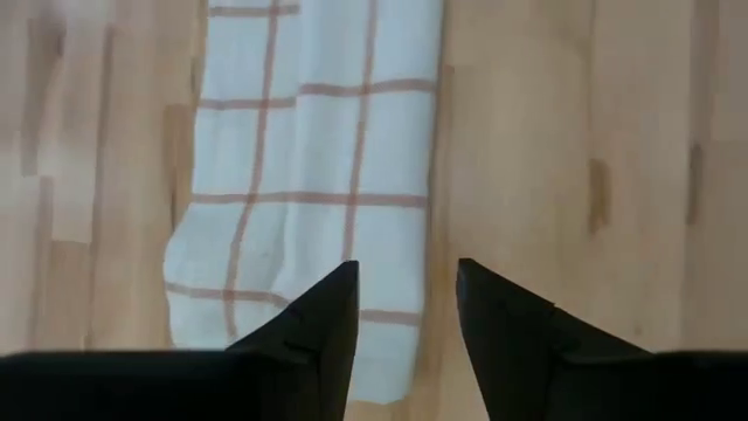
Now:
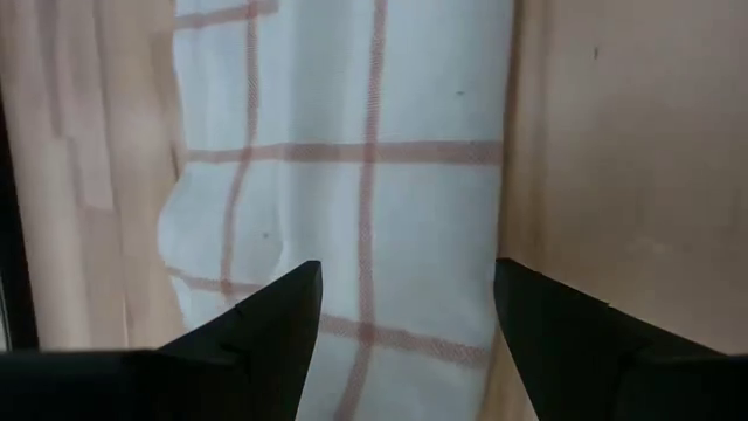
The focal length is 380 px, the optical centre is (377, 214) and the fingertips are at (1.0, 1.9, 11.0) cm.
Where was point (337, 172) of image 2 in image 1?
[329, 210]
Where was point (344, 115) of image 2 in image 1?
[336, 175]
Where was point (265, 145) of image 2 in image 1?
[268, 193]
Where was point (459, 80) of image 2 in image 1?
[409, 156]
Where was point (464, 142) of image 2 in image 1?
[410, 195]
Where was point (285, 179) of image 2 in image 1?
[295, 214]
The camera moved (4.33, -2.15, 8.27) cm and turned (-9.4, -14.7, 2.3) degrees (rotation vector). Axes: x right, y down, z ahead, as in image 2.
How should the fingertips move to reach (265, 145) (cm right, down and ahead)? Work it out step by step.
Match in image 1: (268, 193)
Lens distortion: small
With the camera's turn undone = (268, 193) rotated by (9.4, 14.7, -2.3) degrees = (365, 134)
Shift in x = 365 - 265 = 100 px
Pixels from centre = 365 - 377 = -12 px
Depth = (focal length · move right - pixels from centre · move ahead) / shift = (380 · 4.33 - (-12) · 8.27) / 100 = (1645.4 - (-99.24)) / 100 = 1744.64 / 100 = 17.4 cm
Right of the camera = (x - centre x) · depth / focal length = (265 - 377) · 17.4 / 380 = -5.1 cm
Down from the camera = (y - centre y) · depth / focal length = (145 - 214) · 17.4 / 380 = -3.2 cm
Offset = (right, down, depth) - fingertips = (-5.1, -3.2, 17.4) - (1.0, 1.9, 11.0) = (-6.1, -5.1, 6.4) cm
Between the fingers? no
